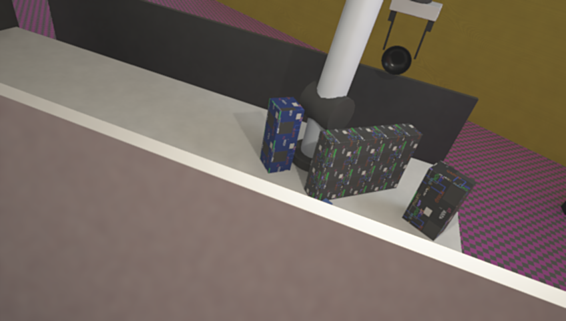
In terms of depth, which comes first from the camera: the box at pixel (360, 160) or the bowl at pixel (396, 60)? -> box
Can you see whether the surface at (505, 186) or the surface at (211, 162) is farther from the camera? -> surface at (505, 186)
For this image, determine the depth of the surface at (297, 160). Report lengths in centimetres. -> 103.2
